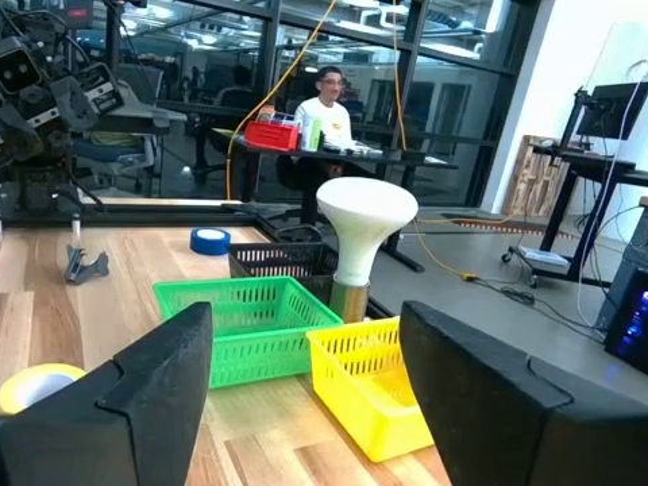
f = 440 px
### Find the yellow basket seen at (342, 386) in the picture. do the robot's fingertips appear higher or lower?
higher

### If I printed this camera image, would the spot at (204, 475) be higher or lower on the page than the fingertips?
lower

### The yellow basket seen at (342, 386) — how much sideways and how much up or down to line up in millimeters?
right: 42 and down: 166

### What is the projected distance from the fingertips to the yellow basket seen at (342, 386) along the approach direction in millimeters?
183

